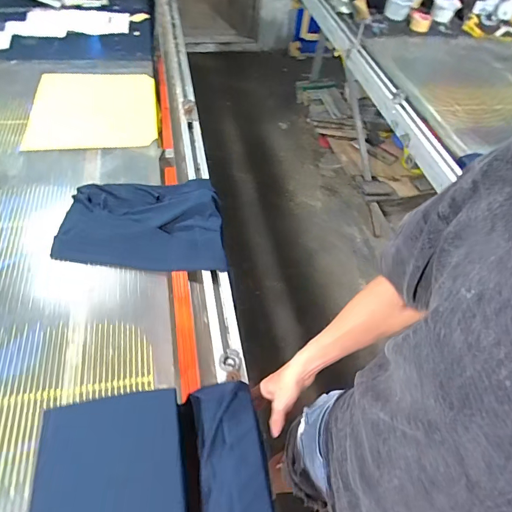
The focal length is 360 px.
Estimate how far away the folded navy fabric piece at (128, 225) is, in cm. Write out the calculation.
Edge pixels: (53, 238), (223, 238)
True span ≈ 38.2 cm
Apparent span = 223 − 53 = 170 px
Depth = focal length × true span / apparent span = 360 × 38.2 / 170 = 80.9 cm
